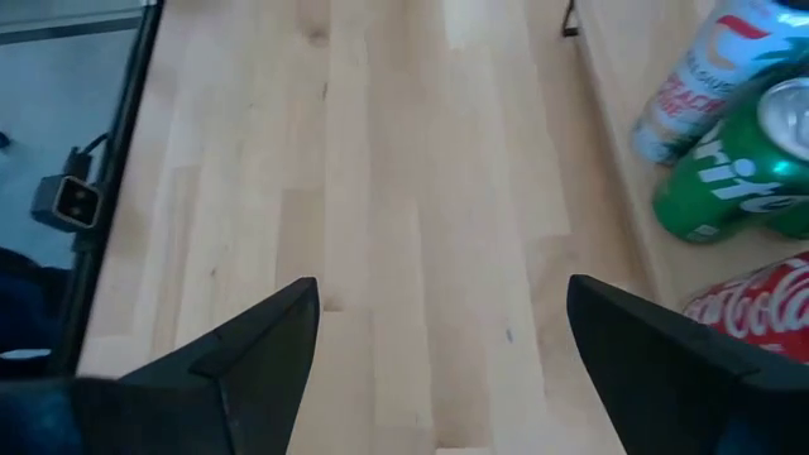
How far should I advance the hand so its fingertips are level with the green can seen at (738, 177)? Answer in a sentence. To be level with the green can seen at (738, 177), the gripper must still advance 5.4 in.
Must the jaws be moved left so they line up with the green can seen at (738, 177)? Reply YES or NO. NO
